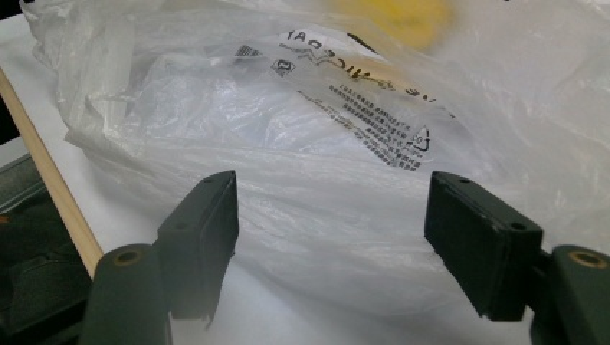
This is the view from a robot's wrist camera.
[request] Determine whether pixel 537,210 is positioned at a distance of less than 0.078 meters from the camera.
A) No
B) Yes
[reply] A
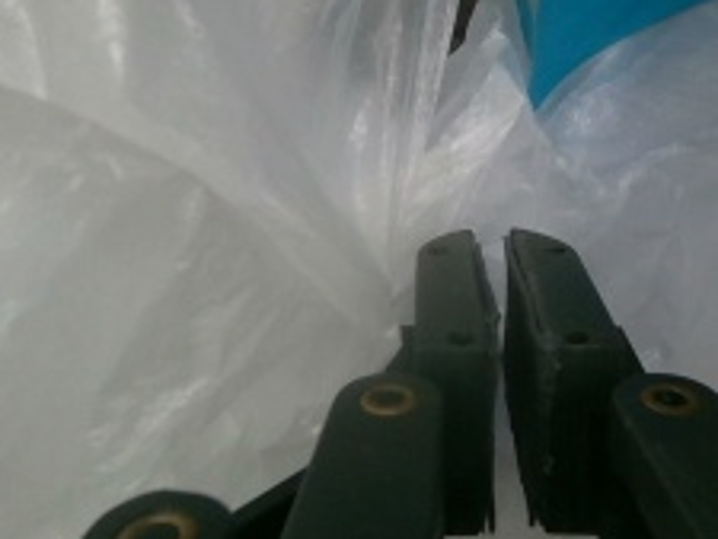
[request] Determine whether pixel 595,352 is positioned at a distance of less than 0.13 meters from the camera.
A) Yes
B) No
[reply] A
